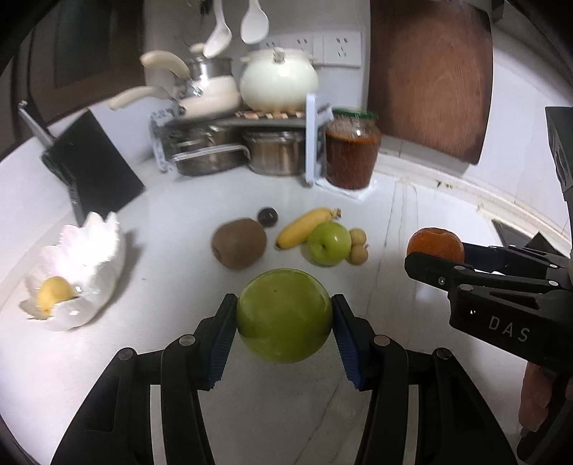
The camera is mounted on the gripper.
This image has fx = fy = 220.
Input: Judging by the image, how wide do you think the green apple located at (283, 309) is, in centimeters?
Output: Around 4.6 cm.
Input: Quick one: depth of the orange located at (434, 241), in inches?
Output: Around 5.1 in.
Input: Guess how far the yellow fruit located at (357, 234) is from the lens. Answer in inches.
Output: Around 10.1 in.
